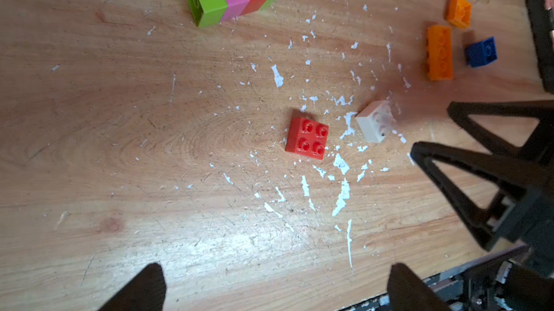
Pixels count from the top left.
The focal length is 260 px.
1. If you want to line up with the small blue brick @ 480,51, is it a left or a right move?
Right.
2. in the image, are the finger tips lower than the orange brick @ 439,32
Yes.
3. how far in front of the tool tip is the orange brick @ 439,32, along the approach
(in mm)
282 millimetres.
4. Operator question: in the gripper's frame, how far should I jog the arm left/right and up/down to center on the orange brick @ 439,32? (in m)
Right: 0.210 metres and up: 0.045 metres.
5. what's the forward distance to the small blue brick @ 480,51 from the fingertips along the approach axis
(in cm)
29.7 centimetres.
